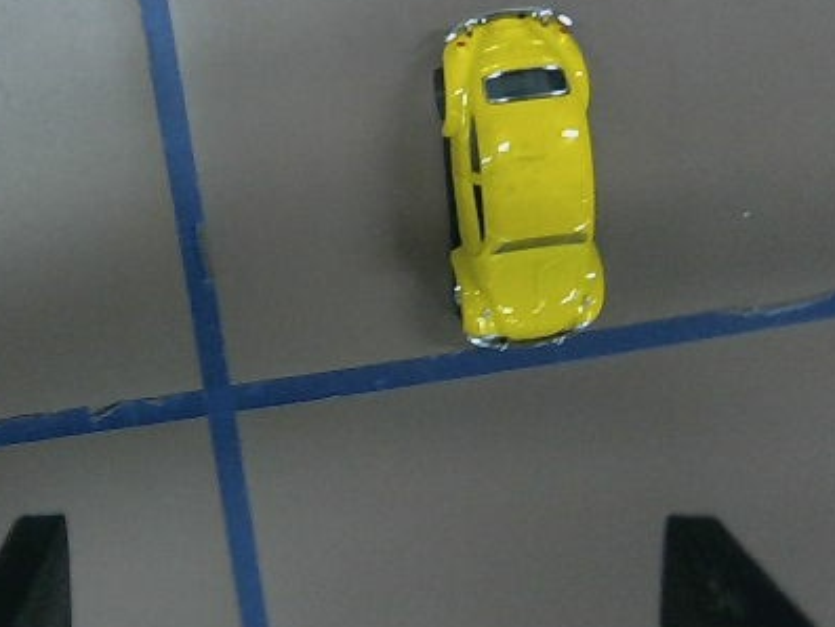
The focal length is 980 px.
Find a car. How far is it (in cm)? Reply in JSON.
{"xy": [512, 81], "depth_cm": 30.5}
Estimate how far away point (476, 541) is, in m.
0.361
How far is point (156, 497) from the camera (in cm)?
35.8
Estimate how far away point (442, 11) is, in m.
0.331
